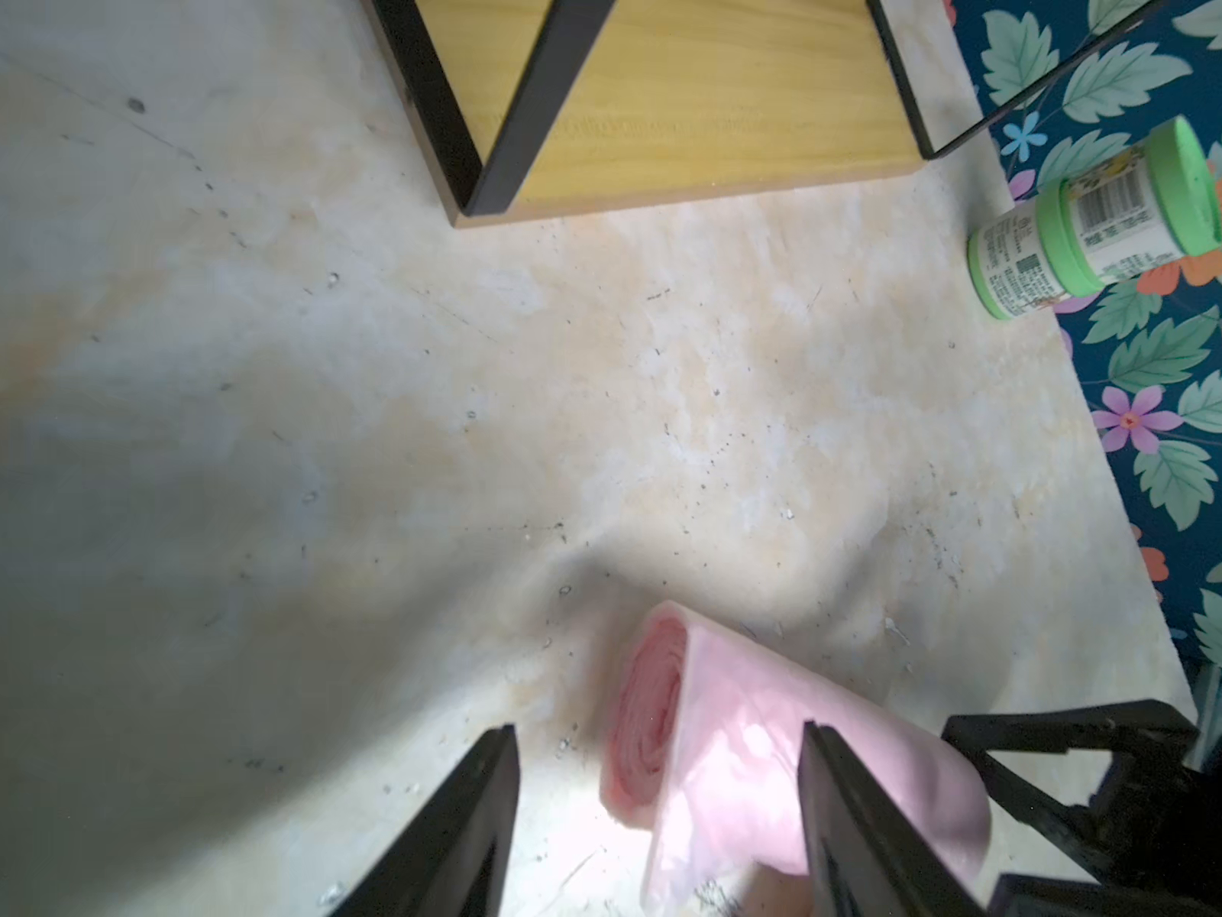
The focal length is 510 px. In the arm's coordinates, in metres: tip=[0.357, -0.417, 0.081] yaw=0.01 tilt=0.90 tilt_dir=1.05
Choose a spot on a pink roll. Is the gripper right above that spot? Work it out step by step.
Pink roll: pixel (716, 701)
Spot straight below the gripper: (549, 705)
Offset right in the picture ≈ 0.023 m
Offset up in the picture ≈ 0.005 m
Picture right, in the arm's axes = (cos(yaw), sin(yaw)) = (cos(0.01), sin(0.01)) = (1.000, 0.010)
Picture up, in the arm's axes = (-sin(yaw), cos(yaw)) = (-0.010, 1.000)
Move = offset right · picture right + offset up · picture up = 0.023 · (1.000, 0.010) + 0.005 · (-0.010, 1.000) = (0.023, 0.005) m
Goal = tip + move = (0.357, -0.417) + (0.023, 0.005) = (0.380, -0.412) m
Length of the move = √(0.023² + 0.005²) = 0.024 m
Lined up (within 0.02 m)? 0.024 ≥ 0.02, so no
